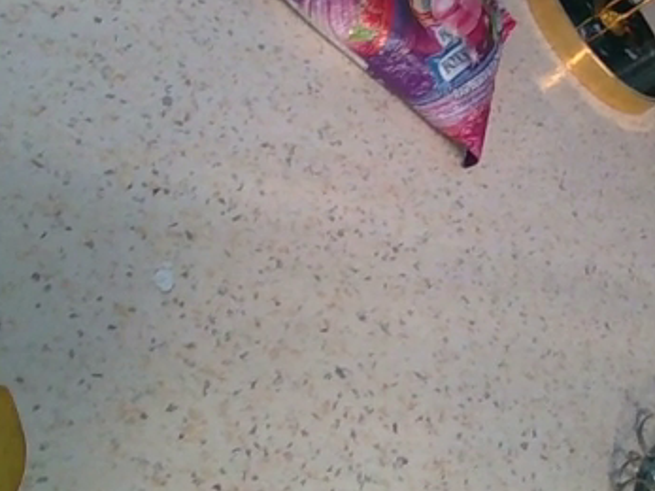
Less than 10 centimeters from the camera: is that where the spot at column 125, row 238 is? No.
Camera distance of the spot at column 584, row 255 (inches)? Approximately 16.1 inches.
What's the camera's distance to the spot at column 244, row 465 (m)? Approximately 0.235 meters.
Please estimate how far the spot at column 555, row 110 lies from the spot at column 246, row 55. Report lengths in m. Approximately 0.239 meters.
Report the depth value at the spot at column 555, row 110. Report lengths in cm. Approximately 46.3 centimeters.
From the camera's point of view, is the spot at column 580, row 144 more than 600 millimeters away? No.
